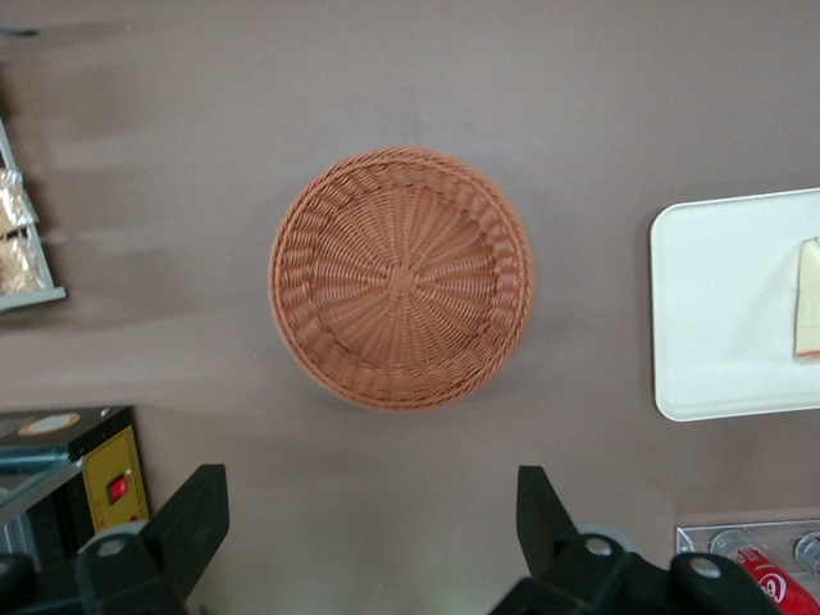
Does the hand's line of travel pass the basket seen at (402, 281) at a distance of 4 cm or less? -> Yes.
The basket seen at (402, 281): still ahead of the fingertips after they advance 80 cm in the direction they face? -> No.
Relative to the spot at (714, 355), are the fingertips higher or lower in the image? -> Lower.
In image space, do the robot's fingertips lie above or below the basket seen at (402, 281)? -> Below.
